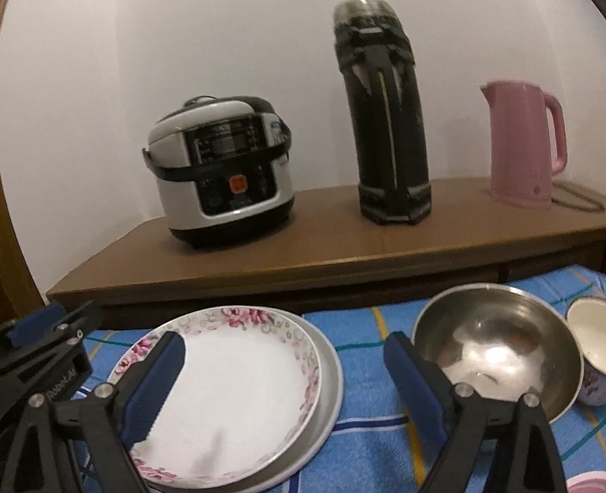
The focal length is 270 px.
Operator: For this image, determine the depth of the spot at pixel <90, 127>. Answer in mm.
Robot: Approximately 442 mm.
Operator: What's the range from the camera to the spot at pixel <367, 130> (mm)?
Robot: 329 mm from the camera.
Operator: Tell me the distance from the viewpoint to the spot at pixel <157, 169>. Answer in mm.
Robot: It's about 315 mm away.
